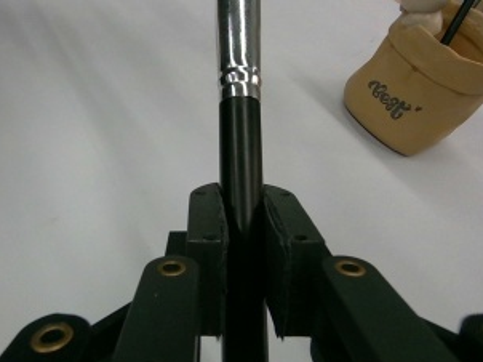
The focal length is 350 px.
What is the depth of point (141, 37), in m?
0.290
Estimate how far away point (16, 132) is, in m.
0.214
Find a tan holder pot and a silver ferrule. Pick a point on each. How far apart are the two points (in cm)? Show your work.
Tan holder pot: pixel (424, 82), depth: about 21.2 cm
Silver ferrule: pixel (239, 21), depth: about 8.6 cm
Gap across the image: about 12.8 cm
Depth gap = 21.2 - 8.6 = 12.6 cm
Total distance = sqrt(gap across the image^2 + depth gap^2) = sqrt(12.8^2 + 12.6^2) = 18.0 cm
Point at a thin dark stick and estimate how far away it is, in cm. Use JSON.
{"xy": [463, 16], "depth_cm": 22.6}
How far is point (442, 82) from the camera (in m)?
0.206
